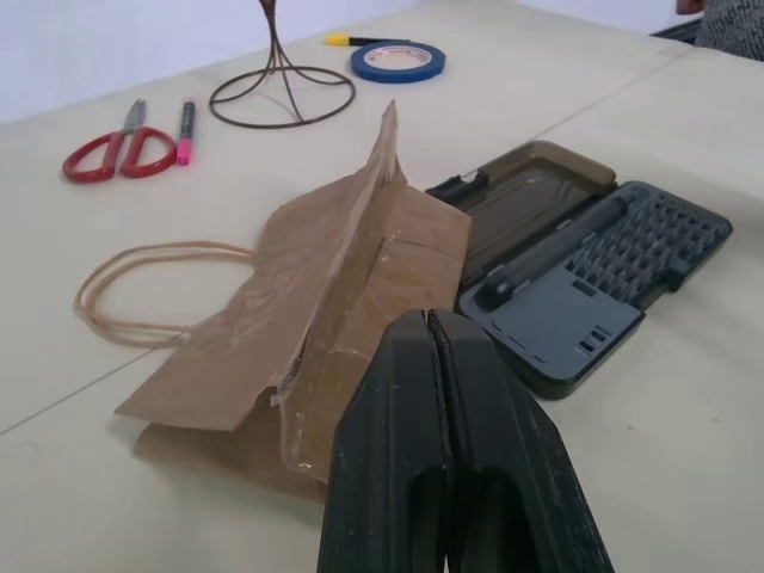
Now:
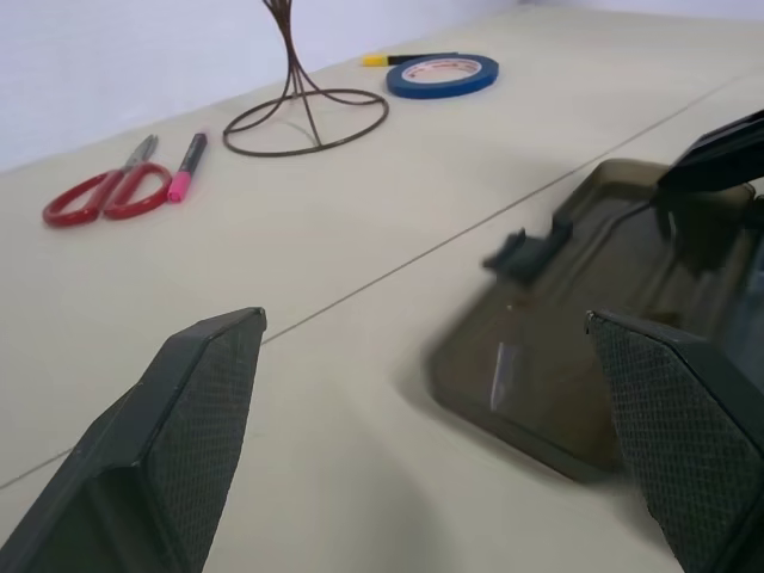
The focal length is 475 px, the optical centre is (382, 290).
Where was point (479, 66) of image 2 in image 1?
[429, 56]
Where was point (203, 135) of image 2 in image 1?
[192, 104]
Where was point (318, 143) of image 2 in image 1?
[299, 119]
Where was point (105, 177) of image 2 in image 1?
[110, 138]
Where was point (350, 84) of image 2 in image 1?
[319, 62]
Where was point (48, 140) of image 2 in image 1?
[37, 97]
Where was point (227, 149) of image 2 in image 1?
[215, 118]
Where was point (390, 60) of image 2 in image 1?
[351, 41]
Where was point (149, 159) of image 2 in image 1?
[145, 123]
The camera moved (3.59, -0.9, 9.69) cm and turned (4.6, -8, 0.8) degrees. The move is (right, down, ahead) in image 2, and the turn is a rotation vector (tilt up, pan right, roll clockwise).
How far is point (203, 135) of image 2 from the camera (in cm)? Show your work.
In image 1: (192, 104)
Lens distortion: small
Without the rotation = (192, 104) rotated by (-4.6, 8, -0.8) degrees = (267, 156)
Disparity in x = 267 - 203 = 64 px
Pixels from centre = 267 - 382 = -115 px
Depth = (focal length * move right - pixels from centre * move ahead) / disparity = (475 * 3.59 - (-115) * 9.69) / 64 = (1705.25 - (-1114.35)) / 64 = 2819.6 / 64 = 44.1 cm
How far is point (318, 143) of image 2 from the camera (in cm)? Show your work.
In image 1: (299, 119)
Lens distortion: small
Without the rotation = (299, 119) rotated by (-4.6, 8, -0.8) degrees = (365, 164)
Disparity in x = 365 - 318 = 47 px
Pixels from centre = 365 - 382 = -17 px
Depth = (focal length * move right - pixels from centre * move ahead) / disparity = (475 * 3.59 - (-17) * 9.69) / 47 = (1705.25 - (-164.73)) / 47 = 1869.98 / 47 = 39.8 cm
